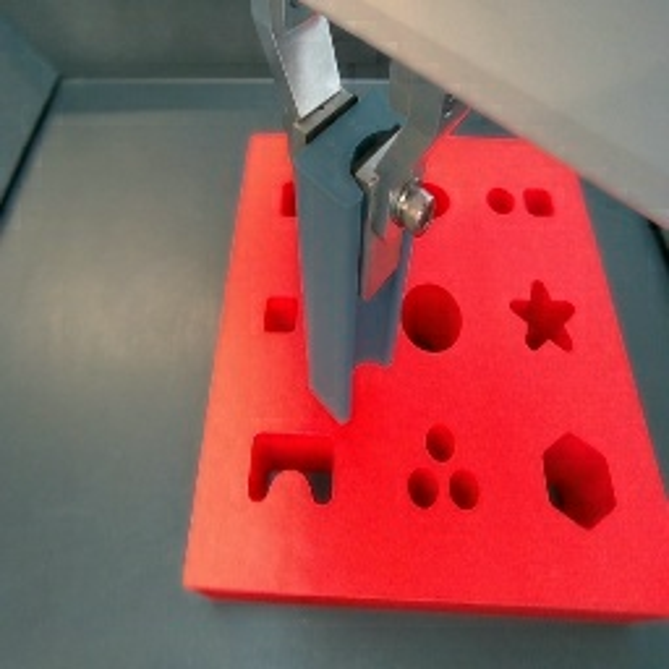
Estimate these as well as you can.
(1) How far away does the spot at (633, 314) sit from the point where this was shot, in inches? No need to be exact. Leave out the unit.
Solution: 11
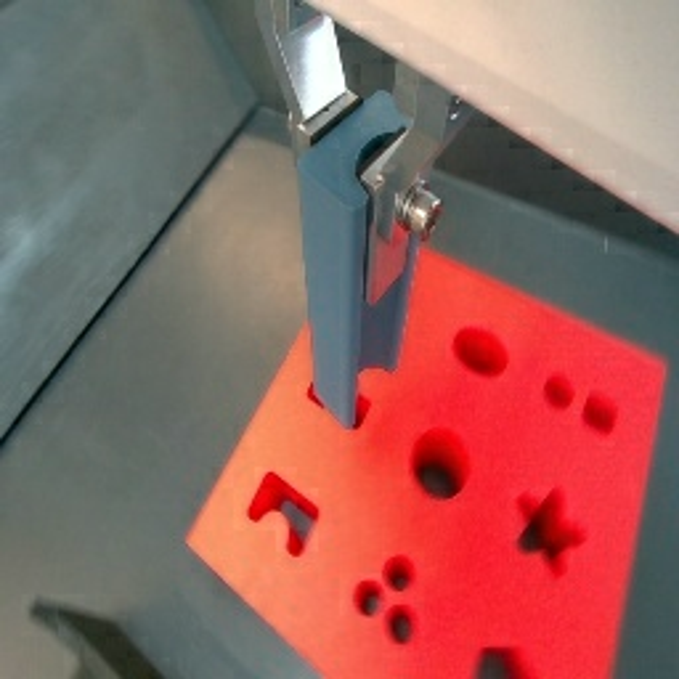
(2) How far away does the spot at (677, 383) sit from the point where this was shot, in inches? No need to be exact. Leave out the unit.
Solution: 12
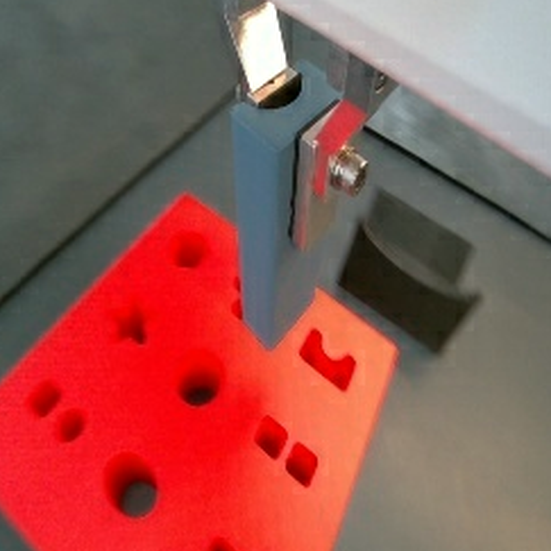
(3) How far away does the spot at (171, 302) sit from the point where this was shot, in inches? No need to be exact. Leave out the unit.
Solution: 11
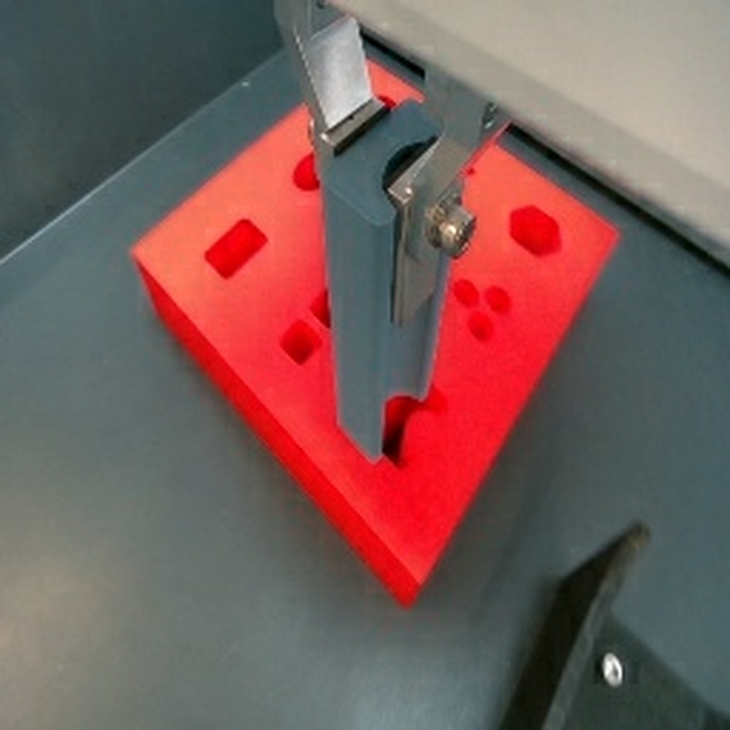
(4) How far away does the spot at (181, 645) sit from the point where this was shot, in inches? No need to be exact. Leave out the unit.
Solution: 9
